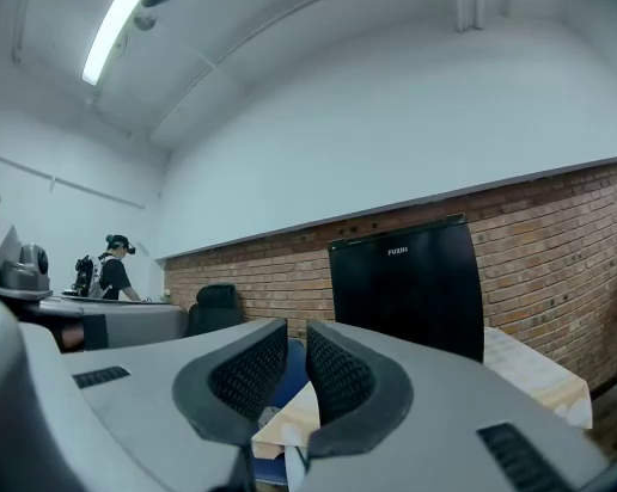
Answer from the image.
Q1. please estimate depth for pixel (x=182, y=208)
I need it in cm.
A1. 173.5 centimetres

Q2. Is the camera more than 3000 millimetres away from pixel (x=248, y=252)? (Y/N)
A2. N

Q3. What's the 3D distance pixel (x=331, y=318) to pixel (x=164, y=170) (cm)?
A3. 312.0 centimetres

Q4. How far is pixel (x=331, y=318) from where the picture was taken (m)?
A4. 1.016 metres

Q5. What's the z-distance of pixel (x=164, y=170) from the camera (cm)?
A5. 221.4 centimetres

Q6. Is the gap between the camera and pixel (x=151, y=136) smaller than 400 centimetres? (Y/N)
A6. Y

